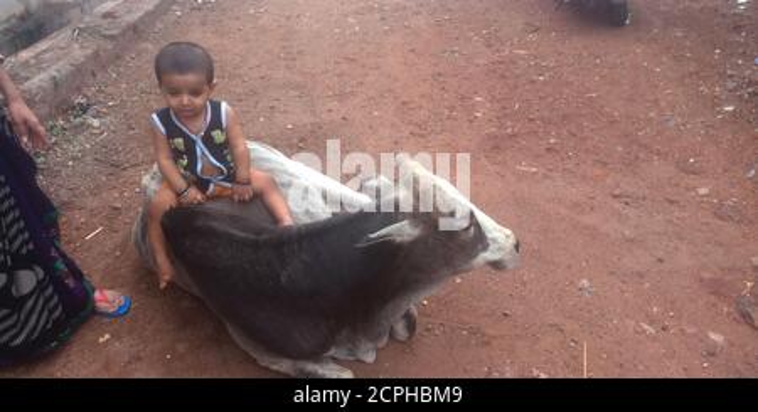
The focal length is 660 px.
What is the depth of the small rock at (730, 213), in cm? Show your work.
Opposite edges: (714, 212), (742, 212)
Physical size ≈ 17.8 cm
Apparent size = 742 - 714 = 28 px
Depth = focal length × physical size / apparent size = 660 × 17.8 / 28 = 419.6 cm
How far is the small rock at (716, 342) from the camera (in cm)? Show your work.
Opposite edges: (714, 331), (714, 356)
Physical size ≈ 12.5 cm
Apparent size = 356 - 331 = 25 px
Depth = focal length × physical size / apparent size = 660 × 12.5 / 25 = 330.0 cm
